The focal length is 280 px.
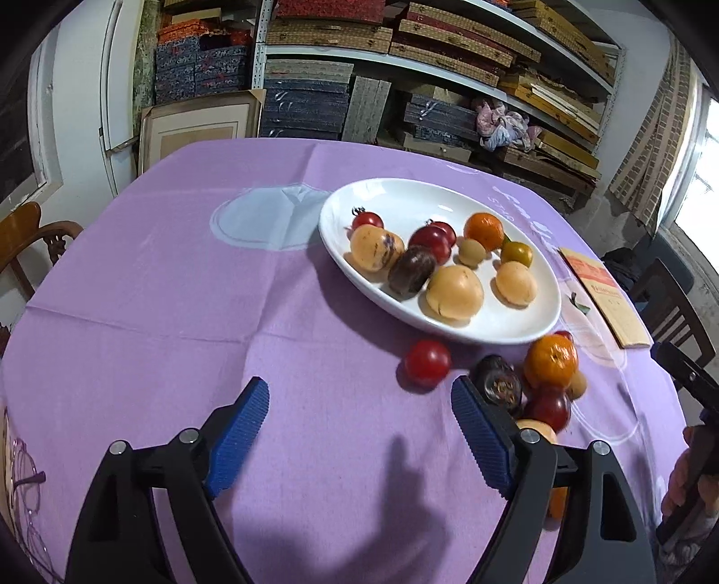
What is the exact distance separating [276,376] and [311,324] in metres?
0.050

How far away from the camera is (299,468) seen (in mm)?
132

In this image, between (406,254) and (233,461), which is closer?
(233,461)

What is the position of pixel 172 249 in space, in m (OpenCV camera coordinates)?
(-0.194, -0.058, 0.233)

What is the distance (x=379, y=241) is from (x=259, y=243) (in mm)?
126

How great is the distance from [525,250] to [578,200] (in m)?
1.786

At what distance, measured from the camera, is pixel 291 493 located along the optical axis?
0.121m

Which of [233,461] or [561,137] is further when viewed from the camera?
[561,137]

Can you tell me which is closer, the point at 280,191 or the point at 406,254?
the point at 406,254

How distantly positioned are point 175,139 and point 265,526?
1446 mm

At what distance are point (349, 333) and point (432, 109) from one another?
50.93 inches

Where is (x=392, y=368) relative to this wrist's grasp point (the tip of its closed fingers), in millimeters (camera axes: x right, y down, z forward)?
(21, 9, 58)

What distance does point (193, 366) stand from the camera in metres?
0.159

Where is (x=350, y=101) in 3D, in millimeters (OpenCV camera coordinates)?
(-50, -939, 1016)

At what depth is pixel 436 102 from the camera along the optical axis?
3.288ft

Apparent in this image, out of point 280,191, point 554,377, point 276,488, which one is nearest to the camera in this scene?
point 276,488

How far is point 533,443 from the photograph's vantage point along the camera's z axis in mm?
65

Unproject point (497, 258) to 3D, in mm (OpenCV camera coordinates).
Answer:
(162, -57, 299)

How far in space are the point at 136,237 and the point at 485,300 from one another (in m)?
0.389

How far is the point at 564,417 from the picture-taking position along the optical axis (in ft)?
0.461

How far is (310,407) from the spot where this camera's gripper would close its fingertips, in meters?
0.050

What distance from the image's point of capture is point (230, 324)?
0.618 feet

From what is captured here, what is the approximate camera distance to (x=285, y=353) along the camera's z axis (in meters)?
0.181

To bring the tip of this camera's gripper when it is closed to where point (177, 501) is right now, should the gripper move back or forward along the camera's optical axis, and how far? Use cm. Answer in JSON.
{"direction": "back", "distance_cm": 8.8}

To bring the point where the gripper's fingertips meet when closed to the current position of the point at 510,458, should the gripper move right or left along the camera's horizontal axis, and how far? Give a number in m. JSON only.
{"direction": "right", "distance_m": 0.044}

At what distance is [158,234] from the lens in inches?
9.68

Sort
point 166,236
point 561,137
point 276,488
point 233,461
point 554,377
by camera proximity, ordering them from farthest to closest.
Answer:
point 561,137
point 166,236
point 554,377
point 276,488
point 233,461
